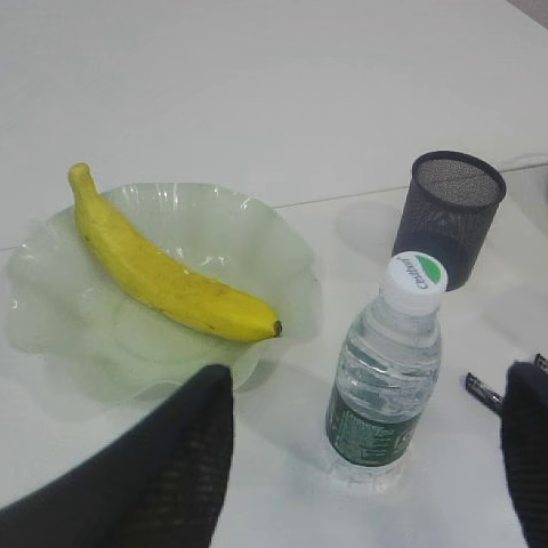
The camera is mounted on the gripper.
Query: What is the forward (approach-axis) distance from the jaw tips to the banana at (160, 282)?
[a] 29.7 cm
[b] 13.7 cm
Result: a
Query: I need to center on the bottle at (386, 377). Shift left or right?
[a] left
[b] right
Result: b
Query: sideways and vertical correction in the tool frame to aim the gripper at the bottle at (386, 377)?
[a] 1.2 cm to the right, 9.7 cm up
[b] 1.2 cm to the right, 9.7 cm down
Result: b
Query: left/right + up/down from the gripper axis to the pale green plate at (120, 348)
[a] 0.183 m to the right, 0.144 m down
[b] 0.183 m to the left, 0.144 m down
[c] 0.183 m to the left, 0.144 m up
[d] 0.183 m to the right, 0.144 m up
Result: b
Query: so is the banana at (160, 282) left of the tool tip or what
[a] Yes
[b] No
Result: a
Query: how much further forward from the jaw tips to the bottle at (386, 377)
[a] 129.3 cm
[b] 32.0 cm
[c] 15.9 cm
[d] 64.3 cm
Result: c
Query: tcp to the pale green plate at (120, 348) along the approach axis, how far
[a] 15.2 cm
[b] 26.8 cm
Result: b
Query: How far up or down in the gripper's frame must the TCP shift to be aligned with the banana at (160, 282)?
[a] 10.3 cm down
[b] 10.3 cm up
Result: a
